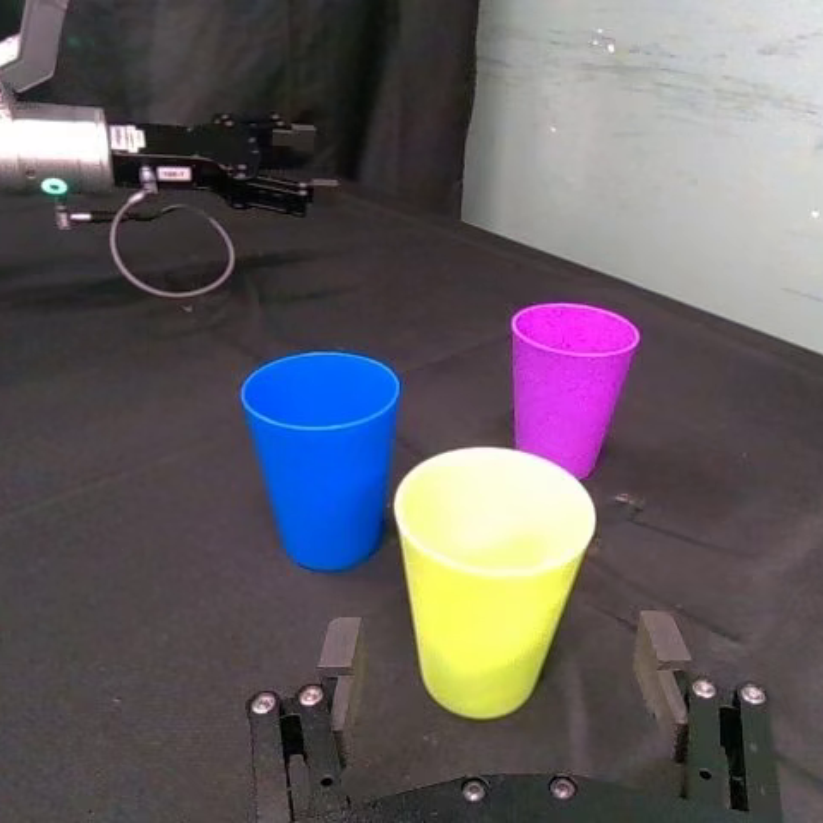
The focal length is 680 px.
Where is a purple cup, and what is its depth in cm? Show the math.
Position in the image: (547, 350)
Edge pixels: (514, 366), (615, 402)
Span in pixels = √((615 - 514)² + (402 - 366)²) = 107 px
Physical span ≈ 5.3 cm
Depth = focal length · physical span / span in pixels = 680 · 5.3 / 107 = 33.7 cm
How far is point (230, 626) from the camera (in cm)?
27.1
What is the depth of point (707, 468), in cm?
38.3
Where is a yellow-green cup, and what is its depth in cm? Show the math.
Position in the image: (494, 522)
Edge pixels: (484, 447), (526, 699)
Span in pixels = √((526 - 484)² + (699 - 447)²) = 255 px
Physical span ≈ 9.2 cm
Depth = focal length · physical span / span in pixels = 680 · 9.2 / 255 = 24.5 cm
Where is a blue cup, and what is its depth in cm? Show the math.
Position in the image: (319, 407)
Edge pixels: (320, 352), (320, 570)
Span in pixels = 570 - 352 = 218 px
Physical span ≈ 9.6 cm
Depth = focal length · physical span / span in pixels = 680 · 9.6 / 218 = 29.9 cm
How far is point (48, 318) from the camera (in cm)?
50.7
